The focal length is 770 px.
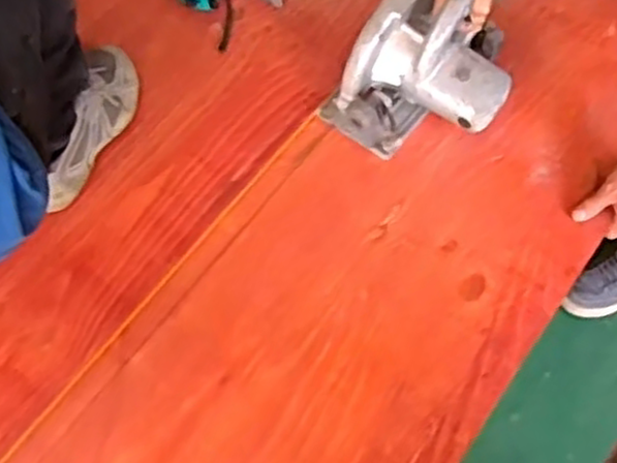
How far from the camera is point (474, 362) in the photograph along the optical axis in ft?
3.117

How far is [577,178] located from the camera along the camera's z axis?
1056mm

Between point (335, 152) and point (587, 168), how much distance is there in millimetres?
357

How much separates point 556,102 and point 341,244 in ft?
1.252

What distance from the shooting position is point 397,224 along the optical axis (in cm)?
103.6

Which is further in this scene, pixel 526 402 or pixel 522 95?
pixel 526 402

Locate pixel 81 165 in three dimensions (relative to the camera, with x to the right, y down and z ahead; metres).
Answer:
(-0.302, -0.089, 1.046)

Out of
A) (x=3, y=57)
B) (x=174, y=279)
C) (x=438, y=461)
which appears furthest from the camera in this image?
(x=174, y=279)

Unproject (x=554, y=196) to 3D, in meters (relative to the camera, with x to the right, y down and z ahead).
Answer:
(0.343, -0.048, 1.046)

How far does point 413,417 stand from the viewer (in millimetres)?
930

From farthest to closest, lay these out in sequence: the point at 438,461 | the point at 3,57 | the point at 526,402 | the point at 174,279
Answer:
the point at 526,402, the point at 174,279, the point at 438,461, the point at 3,57

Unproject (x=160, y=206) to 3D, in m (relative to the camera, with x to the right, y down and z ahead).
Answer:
(-0.198, -0.035, 1.052)

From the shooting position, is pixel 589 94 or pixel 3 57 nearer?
pixel 3 57

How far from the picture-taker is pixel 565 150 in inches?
42.50

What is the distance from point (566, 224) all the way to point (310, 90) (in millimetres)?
415

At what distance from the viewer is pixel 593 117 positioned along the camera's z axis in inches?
43.36

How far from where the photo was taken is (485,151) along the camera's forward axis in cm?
106.7

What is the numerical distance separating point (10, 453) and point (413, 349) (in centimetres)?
49.5

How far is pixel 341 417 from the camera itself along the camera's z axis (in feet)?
3.076

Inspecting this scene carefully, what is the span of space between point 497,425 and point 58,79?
97.5cm

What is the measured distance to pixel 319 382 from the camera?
37.54 inches

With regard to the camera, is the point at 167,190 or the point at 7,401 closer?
the point at 7,401

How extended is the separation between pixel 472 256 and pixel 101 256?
1.604 ft
